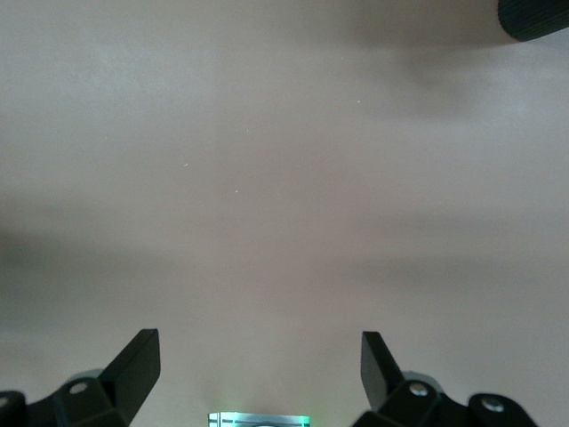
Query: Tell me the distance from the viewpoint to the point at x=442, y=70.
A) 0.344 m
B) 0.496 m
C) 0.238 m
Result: B
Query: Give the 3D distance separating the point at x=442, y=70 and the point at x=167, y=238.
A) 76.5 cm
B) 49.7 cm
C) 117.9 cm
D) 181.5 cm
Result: B
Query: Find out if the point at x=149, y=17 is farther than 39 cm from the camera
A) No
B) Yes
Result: B
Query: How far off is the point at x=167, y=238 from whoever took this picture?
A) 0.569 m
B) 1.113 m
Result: A
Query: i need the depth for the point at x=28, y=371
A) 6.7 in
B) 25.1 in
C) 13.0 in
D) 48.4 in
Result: B
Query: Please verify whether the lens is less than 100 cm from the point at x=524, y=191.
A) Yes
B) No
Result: A
